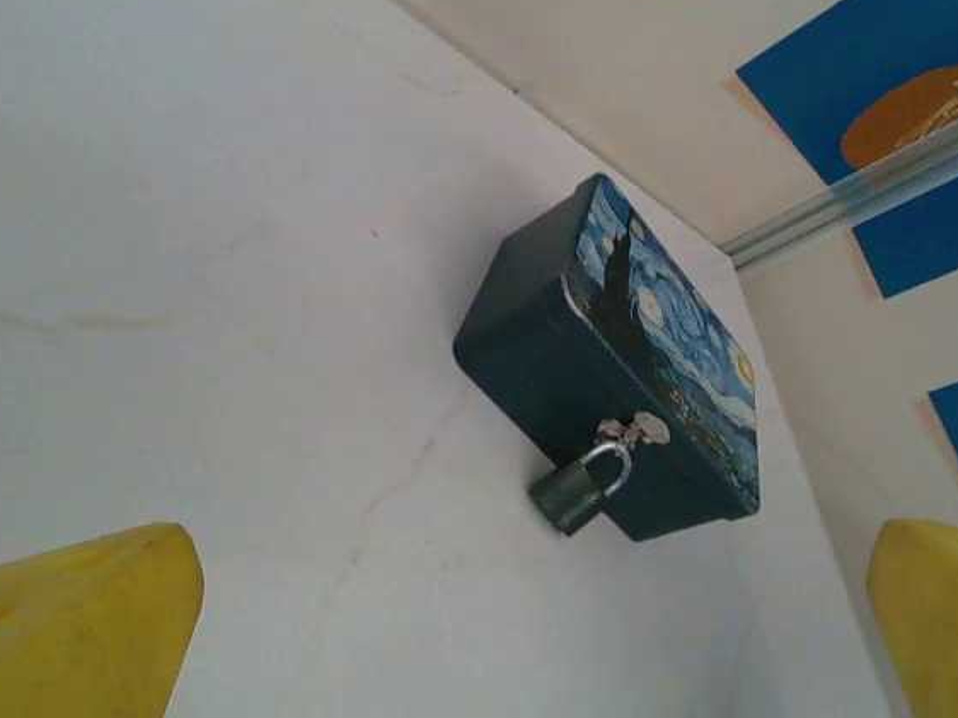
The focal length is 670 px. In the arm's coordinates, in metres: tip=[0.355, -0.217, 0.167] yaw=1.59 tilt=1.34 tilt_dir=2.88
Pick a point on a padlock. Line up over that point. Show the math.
Padlock: pixel (580, 488)
Where the gripper would land: (81, 710)
Error right in the image ≈ 0.174 m
Error up in the image ≈ 0.117 m
Image right, in the arm's axes = (cos(yaw), sin(yaw)) = (cos(1.59), sin(1.59)) = (-0.019, 1.000)
Image up, in the arm's axes = (-sin(yaw), cos(yaw)) = (-1.000, -0.019)
Move = error right · image right + error up · image up = 0.174 · (-0.019, 1.000) + 0.117 · (-1.000, -0.019) = (-0.120, 0.172) m
Target = tip + move = (0.355, -0.217) + (-0.120, 0.172) = (0.235, -0.045) m
Distance to move = √((-0.120)² + 0.172²) = 0.210 m
Lined up to begin with (within 0.02 m)? 0.210 ≥ 0.02, so no
